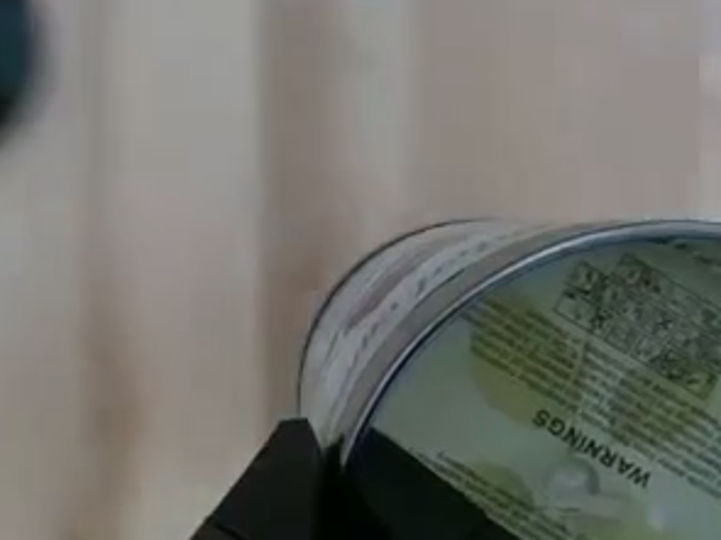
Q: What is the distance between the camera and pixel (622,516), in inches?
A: 5.2 in
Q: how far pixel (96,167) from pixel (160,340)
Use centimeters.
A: 5.2 cm
